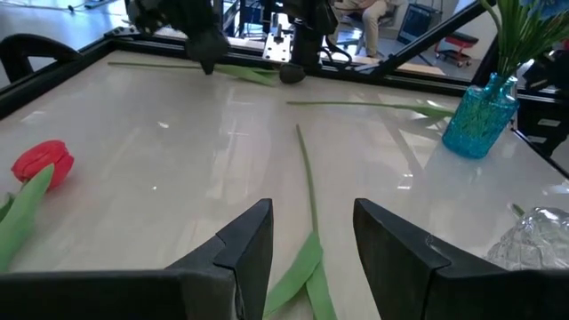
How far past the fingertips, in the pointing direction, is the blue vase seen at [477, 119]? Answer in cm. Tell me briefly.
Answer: 26.9 centimetres forward.
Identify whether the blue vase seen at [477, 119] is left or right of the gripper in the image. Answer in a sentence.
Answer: That's right.
